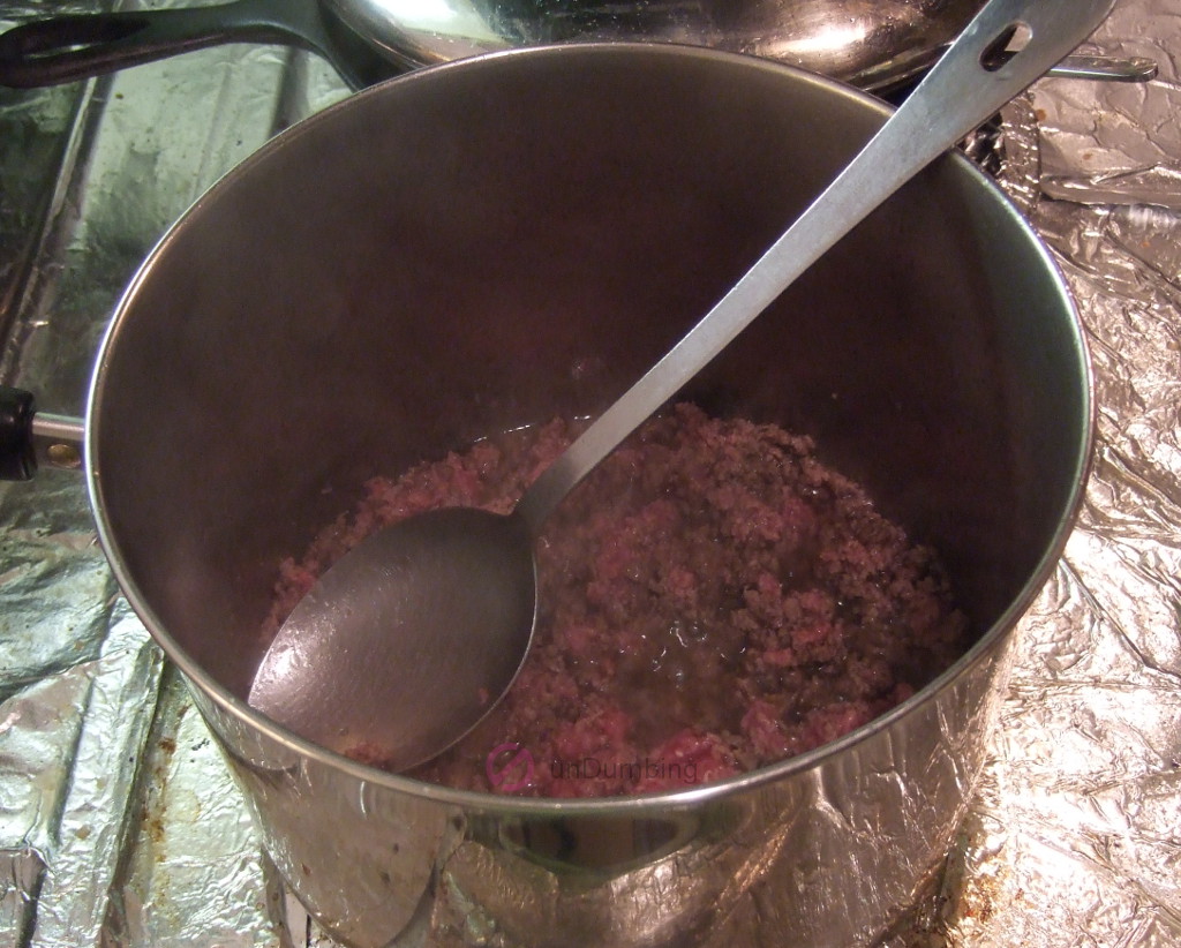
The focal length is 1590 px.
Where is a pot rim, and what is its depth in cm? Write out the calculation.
Position in the image: (630, 800)
Edge pixels: (98, 517), (1090, 460)
Span in the image = √((1090 − 98)² + (517 − 460)²) = 994 px
Physical span ≈ 24.0 cm
Depth = focal length × physical span ÷ span in the image = 1590 × 24.0 ÷ 994 = 38.4 cm
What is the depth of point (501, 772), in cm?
51.0
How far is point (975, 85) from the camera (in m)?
0.464
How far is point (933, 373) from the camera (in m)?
0.539
